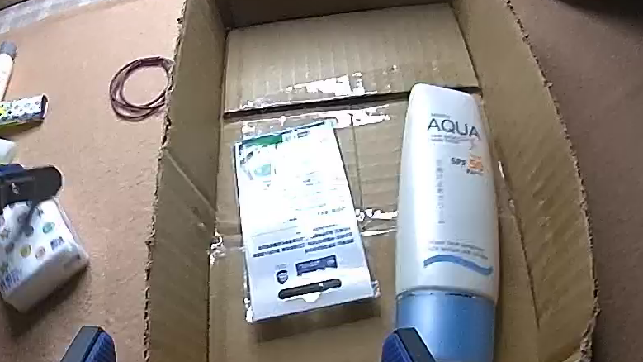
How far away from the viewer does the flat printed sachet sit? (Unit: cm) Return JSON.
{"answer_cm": 24.3}
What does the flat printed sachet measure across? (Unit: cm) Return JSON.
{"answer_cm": 5.6}
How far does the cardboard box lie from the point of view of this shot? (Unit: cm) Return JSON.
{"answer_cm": 23.4}
